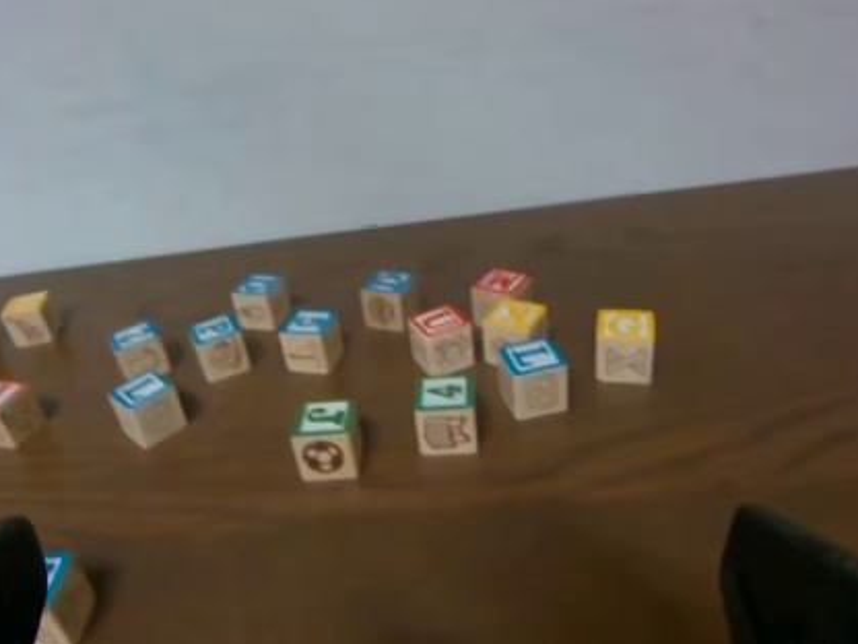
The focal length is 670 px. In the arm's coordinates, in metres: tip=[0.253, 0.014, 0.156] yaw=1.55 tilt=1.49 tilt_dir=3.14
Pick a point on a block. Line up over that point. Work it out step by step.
Block: at (440, 327)
Where the gripper would land: below the image
Gap right in the image ~ 0.018 m
Gap up in the image ~ 0.286 m
Image right, in the arm's axes = (cos(yaw), sin(yaw)) = (cos(1.55), sin(1.55)) = (0.021, 1.000)
Image up, in the arm's axes = (-sin(yaw), cos(yaw)) = (-1.000, 0.021)
Move = gap right * image right + gap up * image up = 0.018 * (0.021, 1.000) + 0.286 * (-1.000, 0.021) = (-0.286, 0.024) m
New position = tip + move = (0.253, 0.014) + (-0.286, 0.024) = (-0.033, 0.038) m
Length of the move = sqrt((-0.286)**2 + 0.024**2) = 0.287 m
Lined up before the move (within 0.02 m)? 0.287 >= 0.02, so no
